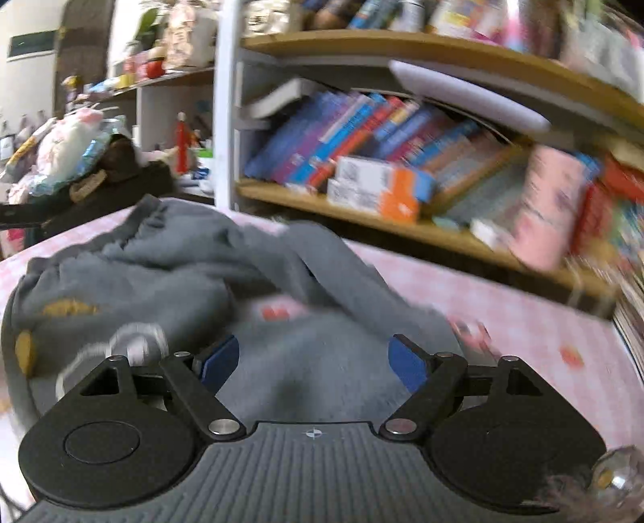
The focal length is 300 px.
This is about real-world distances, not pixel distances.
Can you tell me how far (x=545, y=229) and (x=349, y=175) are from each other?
301mm

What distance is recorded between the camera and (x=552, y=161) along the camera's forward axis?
0.270 meters

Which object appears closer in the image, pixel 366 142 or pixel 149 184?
pixel 366 142

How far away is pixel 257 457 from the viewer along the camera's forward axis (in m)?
0.047

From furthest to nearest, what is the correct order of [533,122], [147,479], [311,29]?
[311,29], [533,122], [147,479]

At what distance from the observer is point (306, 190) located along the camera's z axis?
522mm

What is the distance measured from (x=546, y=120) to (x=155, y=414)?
0.430 m

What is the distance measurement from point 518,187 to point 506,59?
196mm

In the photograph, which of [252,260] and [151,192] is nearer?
[252,260]

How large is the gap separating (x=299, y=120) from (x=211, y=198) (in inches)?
10.77

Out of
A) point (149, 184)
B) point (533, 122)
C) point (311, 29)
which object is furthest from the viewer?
point (149, 184)

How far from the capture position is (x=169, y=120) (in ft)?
2.536

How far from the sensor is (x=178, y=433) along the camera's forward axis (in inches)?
1.98

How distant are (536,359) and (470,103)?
32.1 cm

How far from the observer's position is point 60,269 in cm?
28.1

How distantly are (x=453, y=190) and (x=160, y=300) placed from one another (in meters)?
0.423

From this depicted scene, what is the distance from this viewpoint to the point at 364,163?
0.429 meters

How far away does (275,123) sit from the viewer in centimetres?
54.4

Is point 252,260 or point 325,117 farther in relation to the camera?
point 325,117

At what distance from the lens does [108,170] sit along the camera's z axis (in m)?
0.533

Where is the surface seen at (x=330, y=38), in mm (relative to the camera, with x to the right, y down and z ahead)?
(29, -347, 357)

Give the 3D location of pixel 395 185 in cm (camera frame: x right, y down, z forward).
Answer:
(12.4, -12.2, 41.9)

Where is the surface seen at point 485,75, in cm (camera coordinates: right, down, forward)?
(28.2, -31.3, 35.1)
